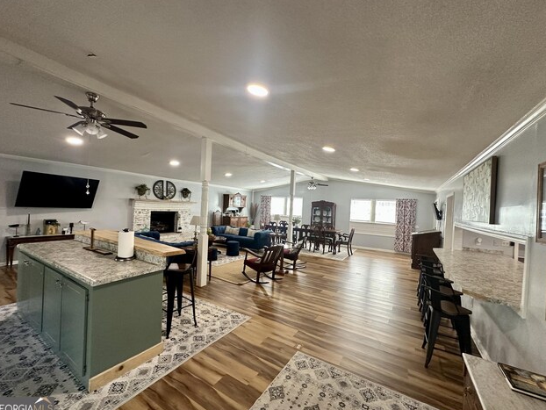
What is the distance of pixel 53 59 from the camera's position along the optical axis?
2.13 m

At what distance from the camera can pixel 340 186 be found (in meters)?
10.0

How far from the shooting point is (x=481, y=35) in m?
1.07

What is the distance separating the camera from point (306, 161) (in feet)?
18.7

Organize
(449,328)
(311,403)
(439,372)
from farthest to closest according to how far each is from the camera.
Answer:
(449,328) → (439,372) → (311,403)

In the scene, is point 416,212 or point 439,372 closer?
point 439,372

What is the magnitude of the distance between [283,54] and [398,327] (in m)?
3.52

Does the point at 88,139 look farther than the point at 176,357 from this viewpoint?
Yes

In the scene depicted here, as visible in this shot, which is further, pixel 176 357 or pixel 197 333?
pixel 197 333

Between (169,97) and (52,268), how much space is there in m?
2.19

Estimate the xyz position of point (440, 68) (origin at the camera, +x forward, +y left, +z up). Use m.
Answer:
(1.36, -0.99, 0.81)

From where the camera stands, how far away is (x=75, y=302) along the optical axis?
1.92 m

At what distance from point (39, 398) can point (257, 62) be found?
302cm

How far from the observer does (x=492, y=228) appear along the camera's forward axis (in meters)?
2.26

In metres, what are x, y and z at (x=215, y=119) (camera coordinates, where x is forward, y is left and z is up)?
(3.34, 0.84, 1.24)

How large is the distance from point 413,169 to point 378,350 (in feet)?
10.6

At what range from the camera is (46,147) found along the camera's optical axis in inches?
176

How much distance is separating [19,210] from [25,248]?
3.51 meters

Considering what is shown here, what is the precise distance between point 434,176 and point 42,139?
298 inches

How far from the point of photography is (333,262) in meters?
6.73

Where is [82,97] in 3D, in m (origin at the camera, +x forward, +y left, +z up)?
(2.91, 2.44, 1.37)

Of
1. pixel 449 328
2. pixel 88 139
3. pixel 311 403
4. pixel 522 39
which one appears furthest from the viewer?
pixel 88 139

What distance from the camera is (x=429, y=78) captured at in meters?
1.48
